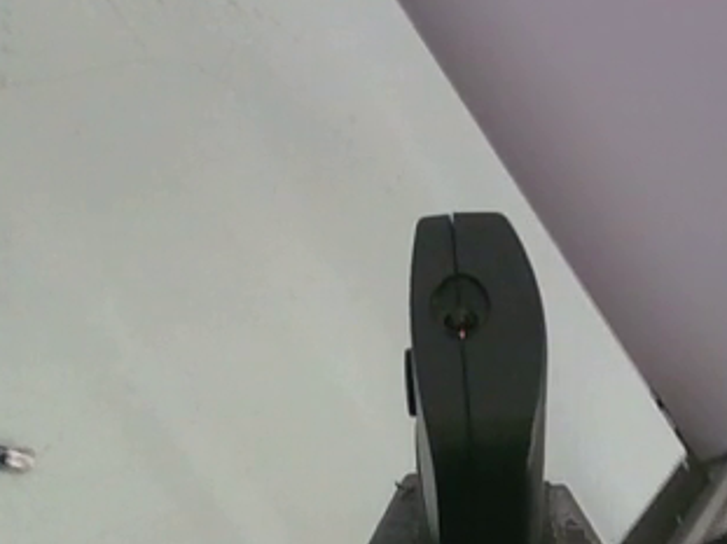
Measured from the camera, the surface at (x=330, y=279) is 54.0 cm away.
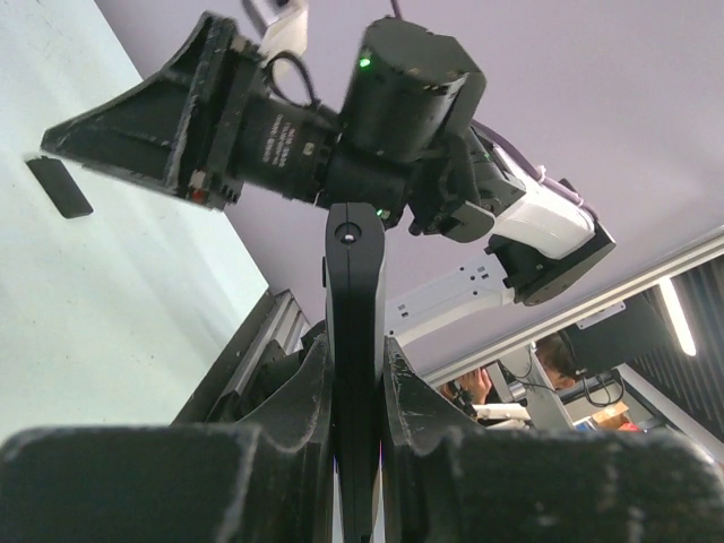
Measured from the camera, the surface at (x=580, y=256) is 46.8 cm away.
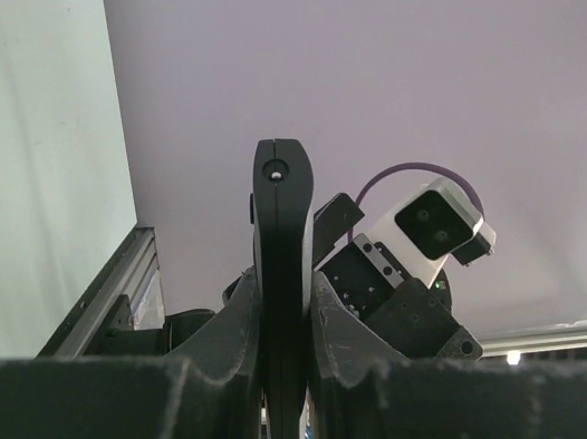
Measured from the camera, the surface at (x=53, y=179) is 40.7 cm away.
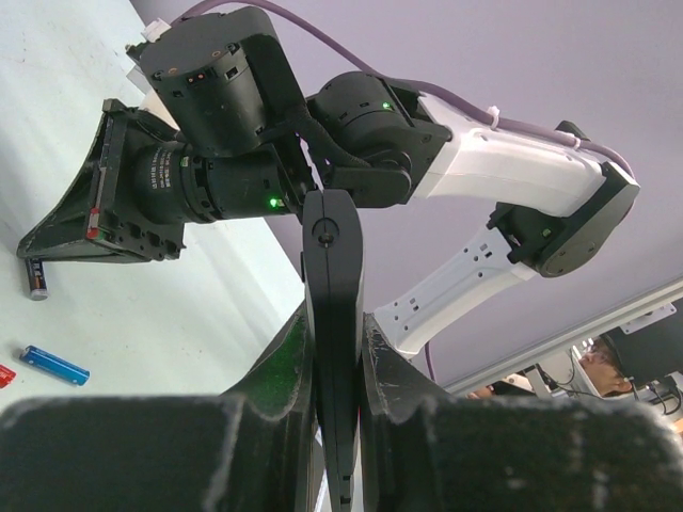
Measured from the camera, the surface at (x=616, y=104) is 72.1 cm away.
